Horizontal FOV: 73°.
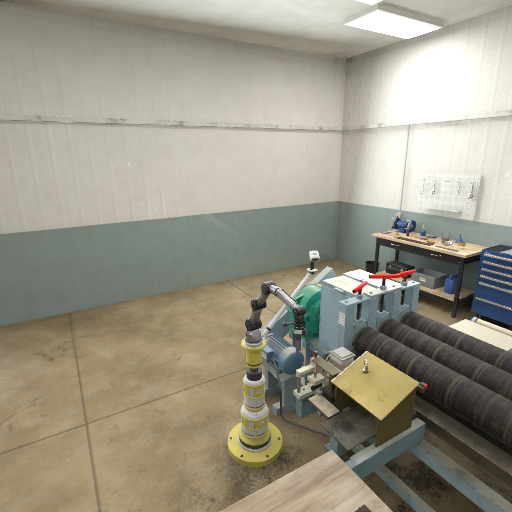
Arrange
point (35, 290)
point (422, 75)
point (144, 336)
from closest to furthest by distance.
point (144, 336), point (35, 290), point (422, 75)

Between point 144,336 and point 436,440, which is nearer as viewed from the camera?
point 436,440

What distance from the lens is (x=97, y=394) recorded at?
3244 mm

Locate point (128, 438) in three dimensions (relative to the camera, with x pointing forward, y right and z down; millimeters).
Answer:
(2734, -1005, 1438)

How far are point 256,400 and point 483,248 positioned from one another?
390.0cm

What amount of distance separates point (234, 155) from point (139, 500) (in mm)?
4724

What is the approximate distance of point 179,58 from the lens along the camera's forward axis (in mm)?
4903

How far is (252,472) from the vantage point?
242.9 cm

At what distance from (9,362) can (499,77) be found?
261.38 inches

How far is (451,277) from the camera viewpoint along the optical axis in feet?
15.64

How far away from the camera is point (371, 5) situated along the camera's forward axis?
13.331 ft

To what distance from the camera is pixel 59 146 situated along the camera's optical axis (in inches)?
174.45

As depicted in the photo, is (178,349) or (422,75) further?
(422,75)

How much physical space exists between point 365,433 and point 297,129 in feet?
17.83

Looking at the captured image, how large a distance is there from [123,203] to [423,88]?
472.9 centimetres

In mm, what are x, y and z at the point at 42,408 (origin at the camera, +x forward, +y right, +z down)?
(3071, -1890, 1350)

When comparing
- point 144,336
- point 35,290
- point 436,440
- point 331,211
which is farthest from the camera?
point 331,211

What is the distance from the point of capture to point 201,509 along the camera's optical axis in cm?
217.9

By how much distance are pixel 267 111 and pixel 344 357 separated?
15.749ft

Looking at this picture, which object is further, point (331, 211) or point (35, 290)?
point (331, 211)

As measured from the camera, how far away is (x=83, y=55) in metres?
4.33

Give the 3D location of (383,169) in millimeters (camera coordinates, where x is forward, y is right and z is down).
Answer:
(5990, 2202, -1494)

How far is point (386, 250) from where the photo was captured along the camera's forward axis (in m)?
6.18
